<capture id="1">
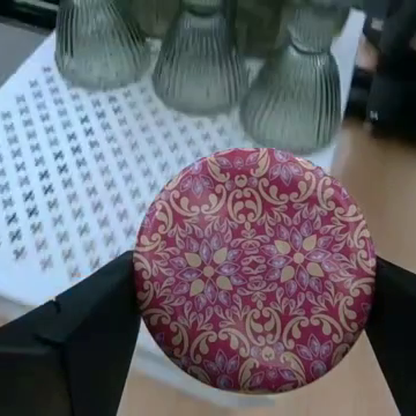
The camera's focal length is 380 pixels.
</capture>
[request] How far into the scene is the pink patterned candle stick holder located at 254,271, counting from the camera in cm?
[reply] 9.3 cm.
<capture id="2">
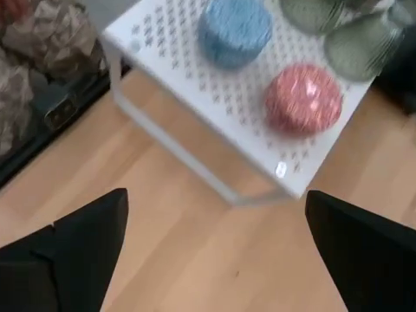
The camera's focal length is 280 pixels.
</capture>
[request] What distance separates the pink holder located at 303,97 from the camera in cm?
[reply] 22.7 cm.
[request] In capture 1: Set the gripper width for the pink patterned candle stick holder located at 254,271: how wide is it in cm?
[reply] 5.9 cm.
